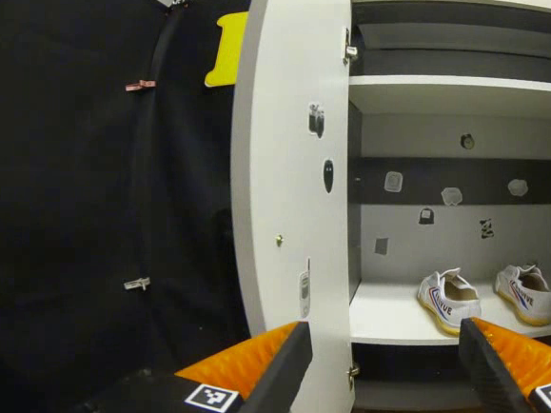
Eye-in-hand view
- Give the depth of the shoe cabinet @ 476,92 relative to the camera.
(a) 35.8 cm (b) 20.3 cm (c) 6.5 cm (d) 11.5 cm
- a
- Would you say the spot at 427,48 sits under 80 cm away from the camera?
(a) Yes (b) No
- a
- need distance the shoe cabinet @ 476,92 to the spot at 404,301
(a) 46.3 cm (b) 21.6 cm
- a
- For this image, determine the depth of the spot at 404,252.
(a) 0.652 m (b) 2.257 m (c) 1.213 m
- a
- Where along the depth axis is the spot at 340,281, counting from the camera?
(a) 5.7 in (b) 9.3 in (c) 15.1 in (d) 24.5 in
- c
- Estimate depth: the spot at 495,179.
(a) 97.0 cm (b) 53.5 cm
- b
